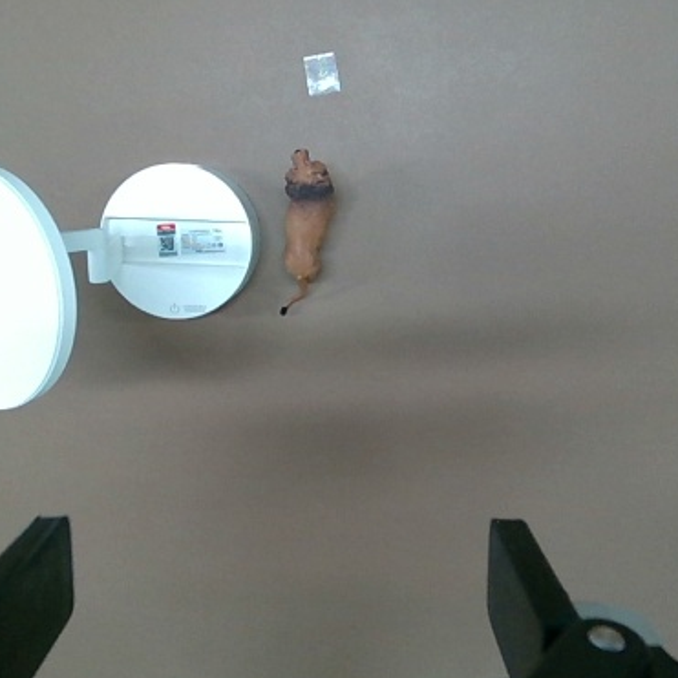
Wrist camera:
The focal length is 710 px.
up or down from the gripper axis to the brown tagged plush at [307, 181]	up
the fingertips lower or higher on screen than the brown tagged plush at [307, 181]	lower
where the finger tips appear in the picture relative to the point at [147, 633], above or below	above
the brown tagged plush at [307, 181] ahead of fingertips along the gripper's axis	327 millimeters
